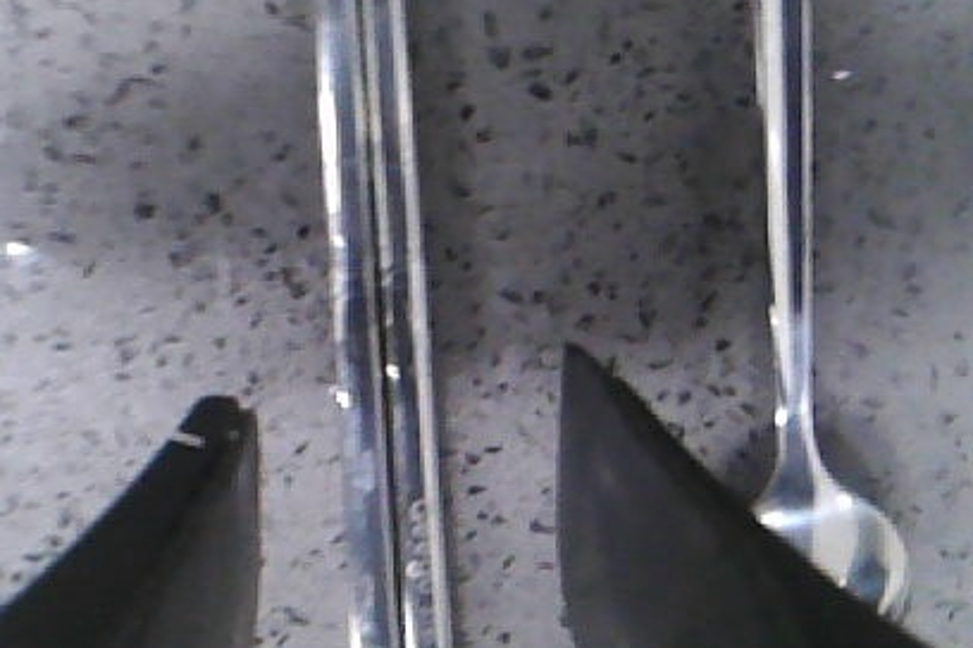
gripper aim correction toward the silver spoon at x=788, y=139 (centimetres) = right 4.9, up 1.8
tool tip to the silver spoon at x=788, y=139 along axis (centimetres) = 5.0
